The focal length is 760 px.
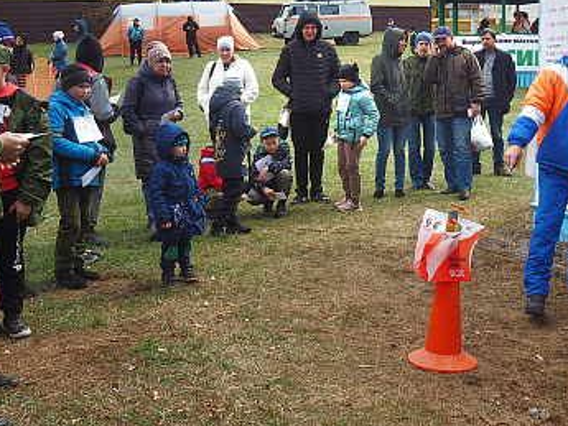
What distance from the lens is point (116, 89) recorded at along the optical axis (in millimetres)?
23950

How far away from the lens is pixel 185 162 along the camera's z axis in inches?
247

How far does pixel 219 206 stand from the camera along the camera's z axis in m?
8.26

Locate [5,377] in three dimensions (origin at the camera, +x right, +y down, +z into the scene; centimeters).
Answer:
(-159, 94, 455)

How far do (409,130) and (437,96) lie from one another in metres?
0.81

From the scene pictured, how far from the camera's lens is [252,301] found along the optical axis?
6.01 m

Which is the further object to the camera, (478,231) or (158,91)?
(158,91)

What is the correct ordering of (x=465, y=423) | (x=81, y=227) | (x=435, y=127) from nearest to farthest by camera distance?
(x=465, y=423)
(x=81, y=227)
(x=435, y=127)

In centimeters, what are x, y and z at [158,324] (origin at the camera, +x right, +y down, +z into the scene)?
(-88, 79, 549)

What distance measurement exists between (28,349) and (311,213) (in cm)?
473

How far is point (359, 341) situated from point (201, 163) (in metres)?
4.24

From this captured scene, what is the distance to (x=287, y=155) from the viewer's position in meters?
9.35

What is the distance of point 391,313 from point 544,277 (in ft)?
3.85

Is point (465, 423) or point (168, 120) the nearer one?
point (465, 423)

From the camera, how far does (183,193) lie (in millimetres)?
6203

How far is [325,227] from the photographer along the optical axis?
8533 millimetres

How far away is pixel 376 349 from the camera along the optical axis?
197 inches

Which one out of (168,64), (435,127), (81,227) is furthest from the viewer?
(435,127)

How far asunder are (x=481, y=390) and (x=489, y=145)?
6745 millimetres

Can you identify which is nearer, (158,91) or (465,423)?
(465,423)

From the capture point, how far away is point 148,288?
642cm

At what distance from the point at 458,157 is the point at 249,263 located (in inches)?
159

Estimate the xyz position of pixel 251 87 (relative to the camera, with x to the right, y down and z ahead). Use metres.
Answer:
(-0.41, -1.55, 9.33)
